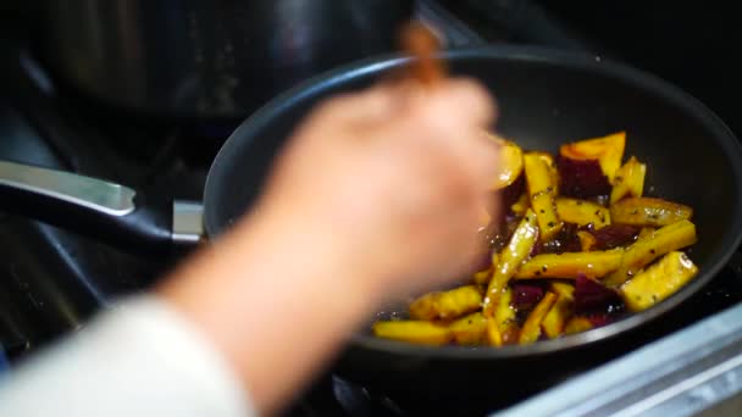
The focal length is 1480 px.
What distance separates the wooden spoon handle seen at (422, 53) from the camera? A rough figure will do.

66 centimetres

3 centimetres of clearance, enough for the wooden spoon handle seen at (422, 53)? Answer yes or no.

yes

